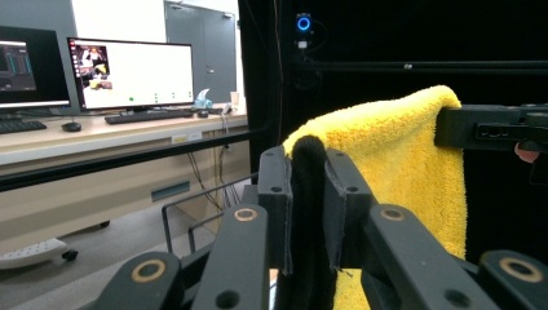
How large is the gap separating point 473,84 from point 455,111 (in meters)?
0.98

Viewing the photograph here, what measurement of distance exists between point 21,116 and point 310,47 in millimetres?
1477

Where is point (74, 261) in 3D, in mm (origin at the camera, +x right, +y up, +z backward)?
(-1074, -571, -1494)

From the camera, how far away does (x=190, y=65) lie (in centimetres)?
169.7

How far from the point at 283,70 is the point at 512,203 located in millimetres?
1043

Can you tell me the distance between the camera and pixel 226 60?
195.69 inches

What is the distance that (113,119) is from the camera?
1390 millimetres

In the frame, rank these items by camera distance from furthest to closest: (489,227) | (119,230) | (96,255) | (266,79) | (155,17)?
(155,17) > (119,230) > (96,255) > (266,79) > (489,227)

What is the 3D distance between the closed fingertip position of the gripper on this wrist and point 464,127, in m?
0.11

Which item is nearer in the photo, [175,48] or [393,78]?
[393,78]

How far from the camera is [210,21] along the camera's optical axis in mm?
4589

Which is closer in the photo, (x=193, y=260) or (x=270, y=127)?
(x=193, y=260)

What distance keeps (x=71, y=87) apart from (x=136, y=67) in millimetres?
324

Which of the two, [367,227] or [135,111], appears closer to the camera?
[367,227]

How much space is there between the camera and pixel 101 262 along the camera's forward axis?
1492 millimetres

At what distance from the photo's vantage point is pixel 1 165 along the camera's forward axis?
976mm

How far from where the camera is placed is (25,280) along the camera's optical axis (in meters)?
1.36

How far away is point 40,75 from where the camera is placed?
1.32m

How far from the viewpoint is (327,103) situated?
4.533ft

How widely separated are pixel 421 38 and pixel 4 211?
1687mm

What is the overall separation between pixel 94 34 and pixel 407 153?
4.06 m

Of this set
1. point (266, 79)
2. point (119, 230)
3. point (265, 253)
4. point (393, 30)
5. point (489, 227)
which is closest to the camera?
point (265, 253)

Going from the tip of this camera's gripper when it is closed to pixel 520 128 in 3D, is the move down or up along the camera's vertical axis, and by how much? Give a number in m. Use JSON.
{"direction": "up", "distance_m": 0.022}

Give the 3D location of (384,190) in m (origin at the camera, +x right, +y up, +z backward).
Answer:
(0.061, -0.020, -0.156)

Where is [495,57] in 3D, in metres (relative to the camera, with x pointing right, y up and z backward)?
(0.706, 0.312, -0.887)

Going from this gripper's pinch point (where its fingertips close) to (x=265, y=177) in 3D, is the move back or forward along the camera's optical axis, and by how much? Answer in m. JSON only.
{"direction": "back", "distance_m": 0.027}

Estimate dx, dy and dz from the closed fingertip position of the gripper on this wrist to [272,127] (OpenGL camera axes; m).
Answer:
(-0.022, 0.153, -1.350)
